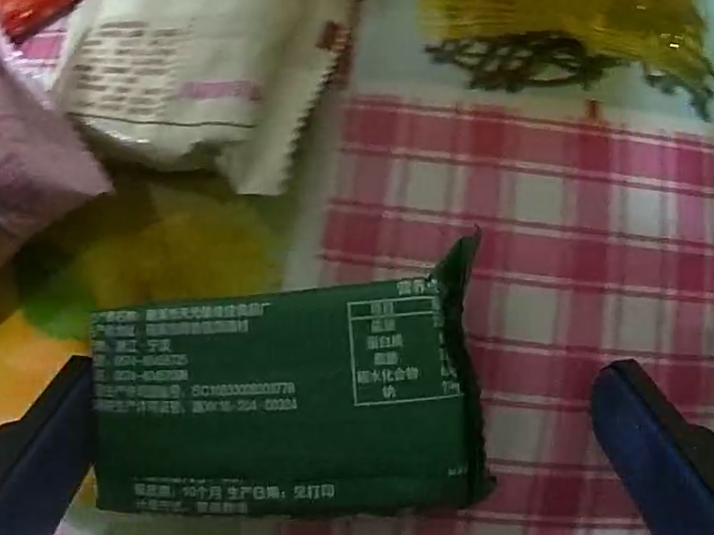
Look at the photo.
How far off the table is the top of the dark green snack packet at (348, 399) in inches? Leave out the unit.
1.0

